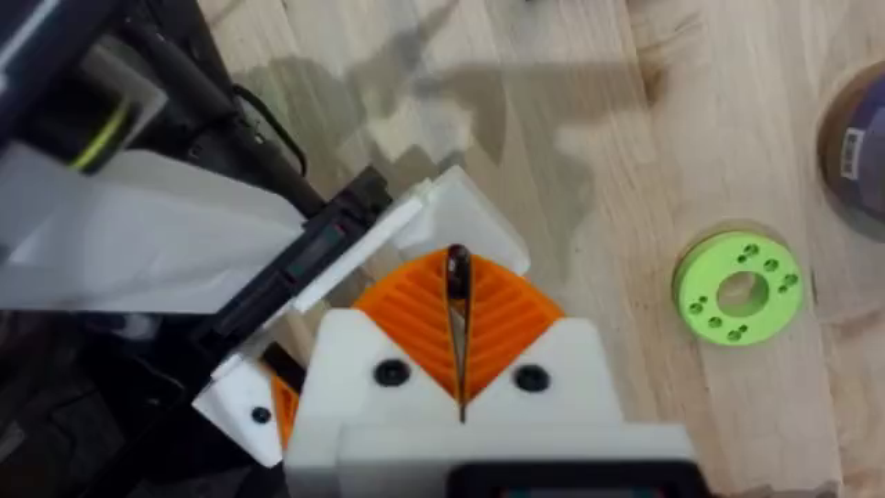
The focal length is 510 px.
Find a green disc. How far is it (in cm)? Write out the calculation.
Pixel: (739, 281)
Endpoints: (674, 288), (801, 288)
Size in pixels = 801 - 674 = 127 px
Actual size ≈ 8.9 cm
Distance = focal length * actual size / size in pixels = 510 * 8.9 / 127 = 35.7 cm
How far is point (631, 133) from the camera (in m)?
0.368
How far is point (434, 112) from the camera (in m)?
0.375
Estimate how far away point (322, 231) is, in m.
0.201
